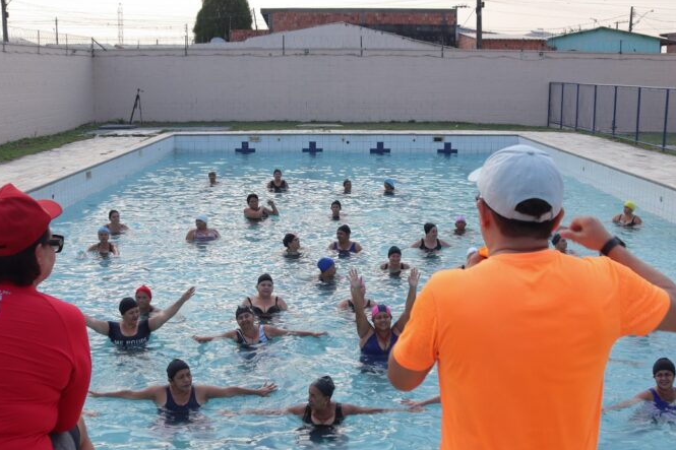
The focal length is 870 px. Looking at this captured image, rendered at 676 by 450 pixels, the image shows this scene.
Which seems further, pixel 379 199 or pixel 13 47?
pixel 13 47

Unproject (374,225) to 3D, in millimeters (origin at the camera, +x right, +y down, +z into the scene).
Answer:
(676, 3, 16126)

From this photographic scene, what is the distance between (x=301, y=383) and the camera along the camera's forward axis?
835 centimetres

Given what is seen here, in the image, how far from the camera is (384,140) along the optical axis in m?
26.7

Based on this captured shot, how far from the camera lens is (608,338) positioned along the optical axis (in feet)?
7.18

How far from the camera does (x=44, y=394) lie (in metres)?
2.38

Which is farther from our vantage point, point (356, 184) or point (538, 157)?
point (356, 184)

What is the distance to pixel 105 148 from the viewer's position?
23428 mm

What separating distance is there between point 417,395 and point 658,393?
2126 mm

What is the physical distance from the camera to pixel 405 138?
26.7m

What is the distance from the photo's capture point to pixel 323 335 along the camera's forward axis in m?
9.69

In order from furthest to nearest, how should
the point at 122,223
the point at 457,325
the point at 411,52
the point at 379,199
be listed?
1. the point at 411,52
2. the point at 379,199
3. the point at 122,223
4. the point at 457,325

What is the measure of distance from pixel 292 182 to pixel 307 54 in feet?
42.5

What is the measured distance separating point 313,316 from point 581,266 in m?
8.32

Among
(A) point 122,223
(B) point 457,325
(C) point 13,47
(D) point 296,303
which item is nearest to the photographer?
(B) point 457,325

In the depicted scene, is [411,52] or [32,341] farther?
[411,52]

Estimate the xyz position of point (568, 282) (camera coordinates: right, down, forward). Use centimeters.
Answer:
(57, 14, 215)

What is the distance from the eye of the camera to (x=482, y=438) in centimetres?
215

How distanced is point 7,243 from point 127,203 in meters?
16.1

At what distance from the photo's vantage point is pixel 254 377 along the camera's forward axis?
8.48 metres

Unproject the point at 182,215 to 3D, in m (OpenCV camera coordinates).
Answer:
(-3.04, -0.18, 16.90)

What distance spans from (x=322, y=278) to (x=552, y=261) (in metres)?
9.66

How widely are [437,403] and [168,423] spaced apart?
2.42 metres
